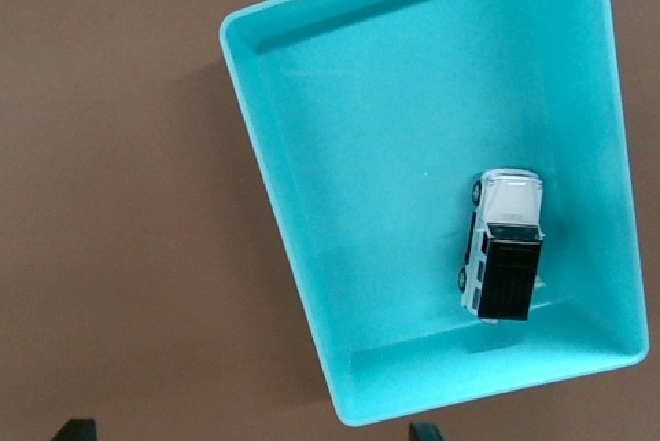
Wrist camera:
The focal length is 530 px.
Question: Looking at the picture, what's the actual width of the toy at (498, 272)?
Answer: 5.9cm.

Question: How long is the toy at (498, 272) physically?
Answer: 12.8cm.

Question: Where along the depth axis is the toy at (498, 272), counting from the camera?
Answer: 43.3cm.

